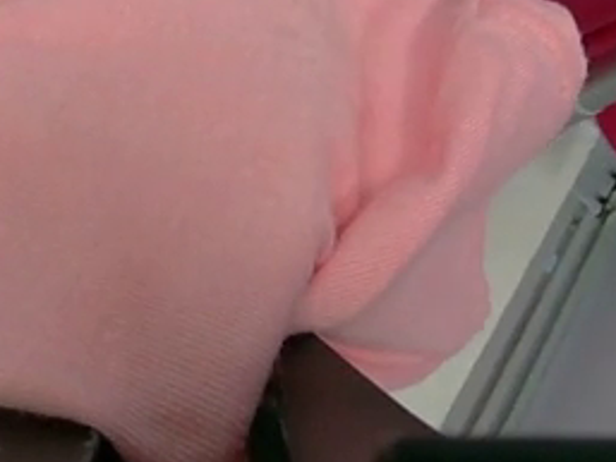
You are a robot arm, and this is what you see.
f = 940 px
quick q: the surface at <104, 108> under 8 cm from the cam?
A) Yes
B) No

B)

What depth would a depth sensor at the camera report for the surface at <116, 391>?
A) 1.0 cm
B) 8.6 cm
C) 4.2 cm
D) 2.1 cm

B)

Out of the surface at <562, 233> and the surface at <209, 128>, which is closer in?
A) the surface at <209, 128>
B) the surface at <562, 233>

A)

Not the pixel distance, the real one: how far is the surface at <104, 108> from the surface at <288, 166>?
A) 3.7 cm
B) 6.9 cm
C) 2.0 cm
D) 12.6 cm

C)

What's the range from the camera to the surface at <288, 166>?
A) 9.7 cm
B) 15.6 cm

A)

